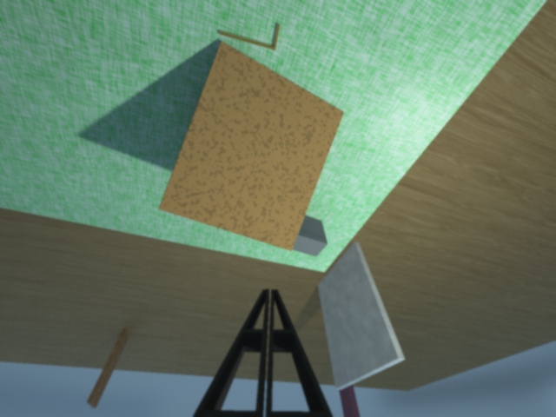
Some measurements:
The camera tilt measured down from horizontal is 50°.
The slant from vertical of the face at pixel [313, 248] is 90°.
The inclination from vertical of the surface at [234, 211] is 54°.
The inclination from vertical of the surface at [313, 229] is 0°.
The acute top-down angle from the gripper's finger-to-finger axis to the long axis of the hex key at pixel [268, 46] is 12°.
